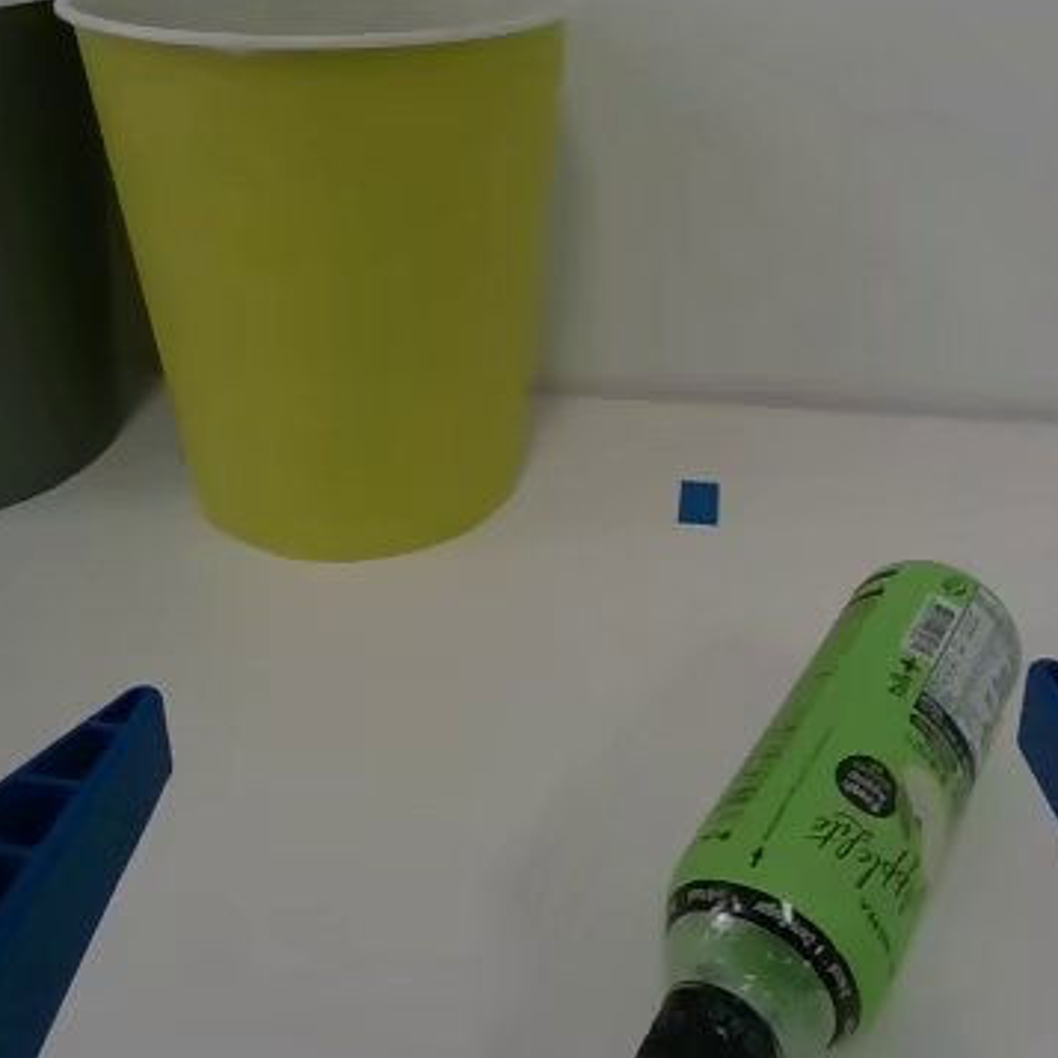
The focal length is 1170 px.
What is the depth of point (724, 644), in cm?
46.7
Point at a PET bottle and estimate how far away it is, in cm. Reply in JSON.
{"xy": [854, 819], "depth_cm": 31.1}
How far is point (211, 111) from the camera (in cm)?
39.2
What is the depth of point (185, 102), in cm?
39.3
